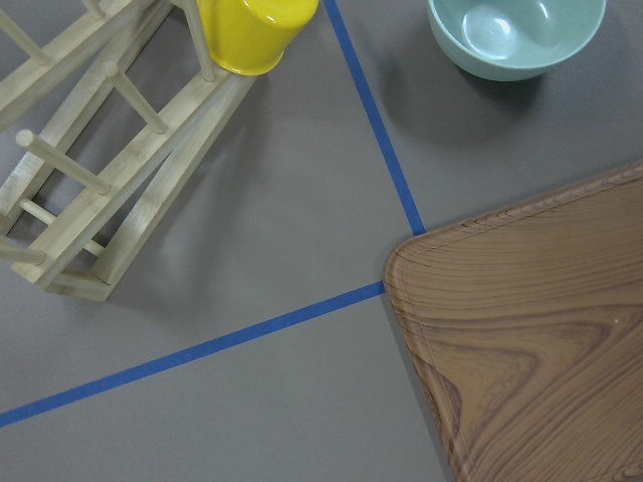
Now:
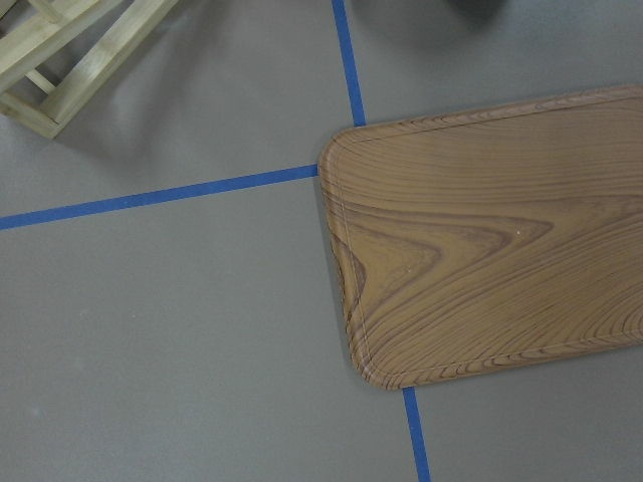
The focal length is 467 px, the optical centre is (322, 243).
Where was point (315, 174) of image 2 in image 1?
[383, 291]
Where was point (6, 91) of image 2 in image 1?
[61, 273]
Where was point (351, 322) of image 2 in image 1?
[454, 454]
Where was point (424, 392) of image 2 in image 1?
out of view
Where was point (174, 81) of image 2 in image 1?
[221, 220]
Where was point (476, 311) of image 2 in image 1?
[592, 418]
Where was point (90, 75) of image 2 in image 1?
[138, 230]
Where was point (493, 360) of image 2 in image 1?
[624, 473]
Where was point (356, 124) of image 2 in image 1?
[415, 232]
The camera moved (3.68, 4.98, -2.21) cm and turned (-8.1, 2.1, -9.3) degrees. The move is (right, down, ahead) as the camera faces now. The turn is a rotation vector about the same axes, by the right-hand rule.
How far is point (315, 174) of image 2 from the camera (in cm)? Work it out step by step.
Same point in image 1: (383, 291)
Lens distortion: small
With the camera's turn undone = (383, 291) rotated by (8.1, -2.1, 9.3) degrees = (362, 233)
Disparity in y = 233 - 174 = 59 px
Pixels from centre = 233 - 243 = -10 px
Depth = (focal length × move down - pixels from centre × move ahead) / disparity = (467 × 4.98 - (-10) × (-2.21)) / 59 = (2325.66 - 22.1) / 59 = 2303.56 / 59 = 39.0 cm
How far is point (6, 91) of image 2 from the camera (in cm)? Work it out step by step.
Same point in image 1: (61, 273)
Lens distortion: small
With the camera's turn undone = (61, 273) rotated by (8.1, -2.1, 9.3) degrees = (40, 162)
Disparity in y = 162 - 91 = 71 px
Pixels from centre = 162 - 243 = -81 px
Depth = (focal length × move down - pixels from centre × move ahead) / disparity = (467 × 4.98 - (-81) × (-2.21)) / 71 = (2325.66 - 179.01) / 71 = 2146.65 / 71 = 30.2 cm
